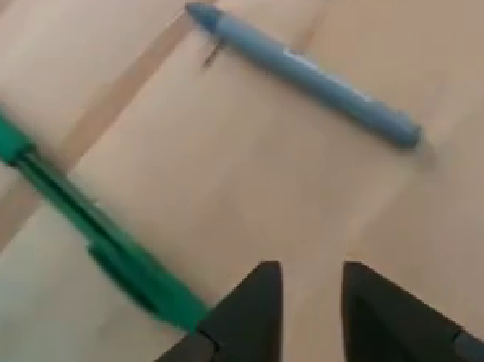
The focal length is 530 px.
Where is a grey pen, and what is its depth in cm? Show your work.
Location: (262, 49)
Edge pixels: (185, 6), (419, 140)
Size in pixels = √((419 − 185)² + (140 − 6)²) = 270 px
Actual size ≈ 9.2 cm
Distance = focal length × actual size ÷ size in pixels = 530 × 9.2 ÷ 270 = 18.1 cm
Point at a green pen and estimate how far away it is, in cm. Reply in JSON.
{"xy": [146, 281], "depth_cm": 17.2}
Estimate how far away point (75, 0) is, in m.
0.190
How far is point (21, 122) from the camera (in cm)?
18.6
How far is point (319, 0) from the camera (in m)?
0.178
